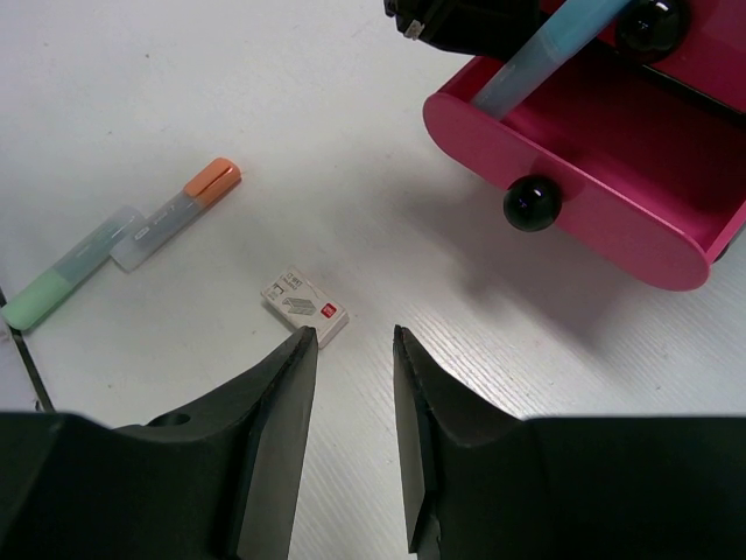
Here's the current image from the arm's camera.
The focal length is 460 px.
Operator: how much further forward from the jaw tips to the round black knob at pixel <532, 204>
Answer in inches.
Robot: approximately 4.0 inches
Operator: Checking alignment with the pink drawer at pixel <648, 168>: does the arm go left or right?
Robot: right
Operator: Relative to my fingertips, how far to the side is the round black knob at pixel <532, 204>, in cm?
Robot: right: 8.8 centimeters
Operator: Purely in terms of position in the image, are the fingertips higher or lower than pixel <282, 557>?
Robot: higher
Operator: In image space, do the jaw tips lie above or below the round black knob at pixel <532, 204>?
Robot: below
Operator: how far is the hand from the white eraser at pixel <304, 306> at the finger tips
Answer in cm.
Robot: approximately 16.2 centimeters
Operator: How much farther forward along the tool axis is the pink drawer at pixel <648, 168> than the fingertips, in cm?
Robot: approximately 14.1 centimeters
